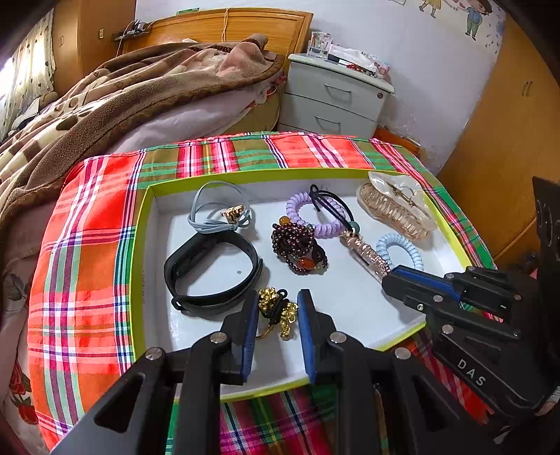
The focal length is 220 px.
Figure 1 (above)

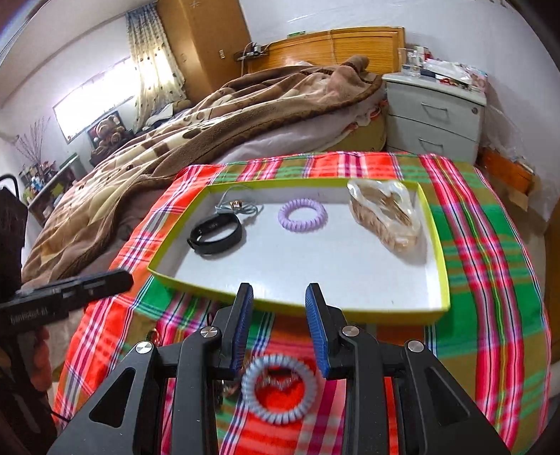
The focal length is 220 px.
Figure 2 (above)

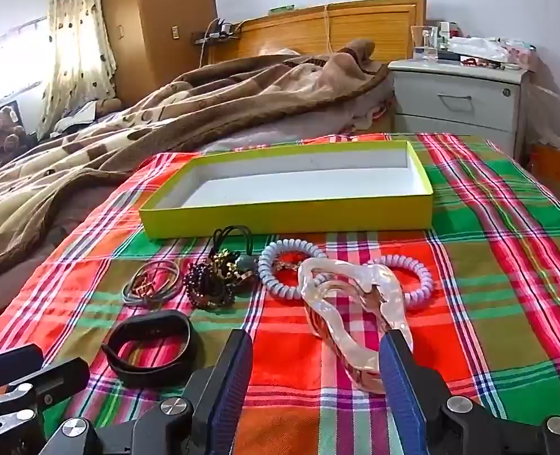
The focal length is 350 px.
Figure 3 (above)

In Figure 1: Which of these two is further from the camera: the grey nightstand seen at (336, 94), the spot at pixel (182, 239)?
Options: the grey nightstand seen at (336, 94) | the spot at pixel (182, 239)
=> the grey nightstand seen at (336, 94)
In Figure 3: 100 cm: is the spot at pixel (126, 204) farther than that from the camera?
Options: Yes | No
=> No
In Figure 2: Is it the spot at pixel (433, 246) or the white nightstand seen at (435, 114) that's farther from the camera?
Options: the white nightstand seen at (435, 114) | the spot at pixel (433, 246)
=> the white nightstand seen at (435, 114)
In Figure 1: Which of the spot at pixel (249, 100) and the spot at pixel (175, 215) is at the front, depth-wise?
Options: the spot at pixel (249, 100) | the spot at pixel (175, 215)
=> the spot at pixel (175, 215)
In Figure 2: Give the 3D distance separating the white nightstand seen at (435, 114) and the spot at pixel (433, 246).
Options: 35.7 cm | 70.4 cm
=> 70.4 cm
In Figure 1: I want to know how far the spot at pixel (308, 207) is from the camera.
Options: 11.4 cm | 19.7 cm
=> 19.7 cm
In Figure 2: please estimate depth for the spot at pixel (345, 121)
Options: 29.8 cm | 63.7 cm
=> 63.7 cm
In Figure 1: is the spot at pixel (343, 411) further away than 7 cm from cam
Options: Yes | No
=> No
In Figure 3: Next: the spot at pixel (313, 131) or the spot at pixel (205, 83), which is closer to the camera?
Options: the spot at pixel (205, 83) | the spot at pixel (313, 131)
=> the spot at pixel (313, 131)
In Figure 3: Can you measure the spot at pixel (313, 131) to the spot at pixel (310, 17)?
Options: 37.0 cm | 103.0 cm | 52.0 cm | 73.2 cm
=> 103.0 cm
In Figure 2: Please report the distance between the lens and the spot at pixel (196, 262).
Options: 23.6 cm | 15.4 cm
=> 23.6 cm
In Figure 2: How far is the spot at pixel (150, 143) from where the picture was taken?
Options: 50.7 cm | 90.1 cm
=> 90.1 cm
